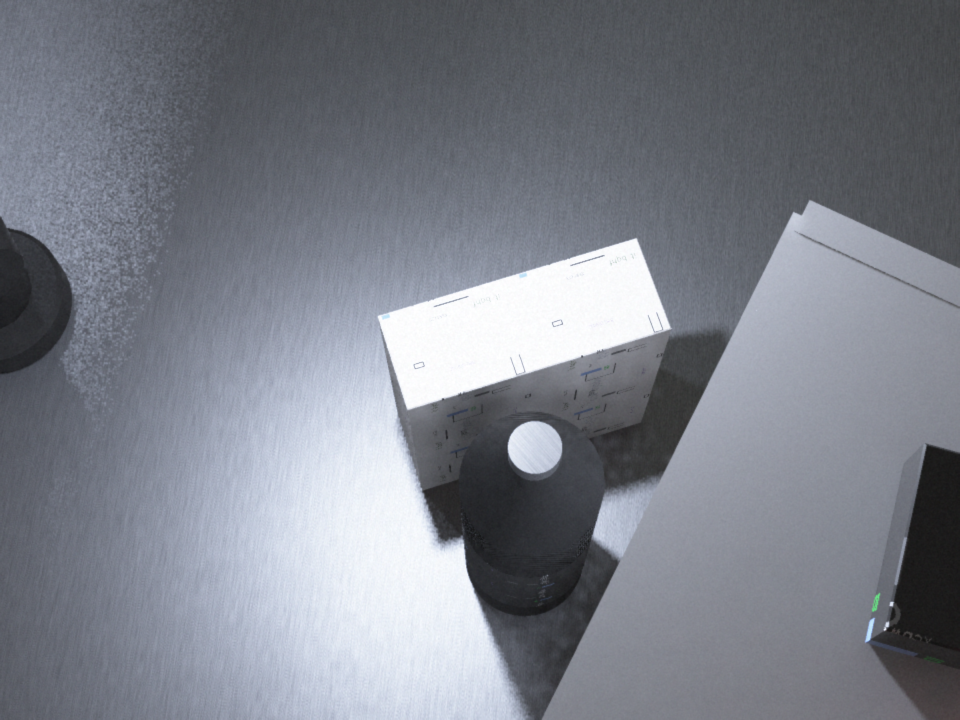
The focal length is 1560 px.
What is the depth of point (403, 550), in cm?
116.3
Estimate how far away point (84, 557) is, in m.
1.163
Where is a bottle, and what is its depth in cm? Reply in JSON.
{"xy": [529, 510], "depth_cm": 89.9}
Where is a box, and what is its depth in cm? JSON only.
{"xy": [526, 354], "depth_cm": 98.4}
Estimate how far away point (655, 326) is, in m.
0.990
